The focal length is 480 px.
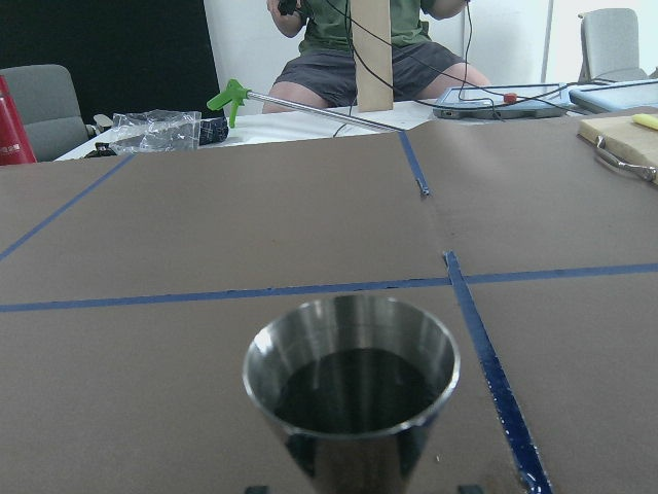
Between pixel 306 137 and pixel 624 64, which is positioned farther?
pixel 624 64

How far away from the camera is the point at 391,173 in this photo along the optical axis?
0.543 meters

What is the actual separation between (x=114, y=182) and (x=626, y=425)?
1.955 ft

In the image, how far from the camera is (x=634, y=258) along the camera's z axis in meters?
0.340

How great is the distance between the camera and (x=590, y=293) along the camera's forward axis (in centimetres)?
31.0

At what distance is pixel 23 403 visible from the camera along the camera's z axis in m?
0.273

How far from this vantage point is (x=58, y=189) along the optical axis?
0.612 metres

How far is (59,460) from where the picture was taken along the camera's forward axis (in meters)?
0.235

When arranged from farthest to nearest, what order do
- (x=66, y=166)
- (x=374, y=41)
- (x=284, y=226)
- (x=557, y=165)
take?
1. (x=374, y=41)
2. (x=66, y=166)
3. (x=557, y=165)
4. (x=284, y=226)

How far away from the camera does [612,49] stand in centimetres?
190.2

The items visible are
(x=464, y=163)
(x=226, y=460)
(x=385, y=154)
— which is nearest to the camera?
(x=226, y=460)

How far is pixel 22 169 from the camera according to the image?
72.2 cm

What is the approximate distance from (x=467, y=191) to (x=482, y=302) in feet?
0.618

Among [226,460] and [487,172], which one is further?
[487,172]

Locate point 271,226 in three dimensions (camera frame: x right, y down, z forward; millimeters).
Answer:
(-54, -21, 450)

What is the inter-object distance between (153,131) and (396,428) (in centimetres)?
96.8

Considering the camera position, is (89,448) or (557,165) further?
(557,165)

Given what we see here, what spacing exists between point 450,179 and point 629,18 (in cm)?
201.8

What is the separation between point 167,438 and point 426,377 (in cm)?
17.4

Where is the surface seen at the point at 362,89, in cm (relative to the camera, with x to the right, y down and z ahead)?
(8.5, -41.5, 123.7)

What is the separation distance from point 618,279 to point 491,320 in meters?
0.099

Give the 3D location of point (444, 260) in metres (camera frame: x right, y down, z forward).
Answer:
(0.088, 0.008, 0.364)

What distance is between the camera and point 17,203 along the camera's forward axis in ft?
1.913
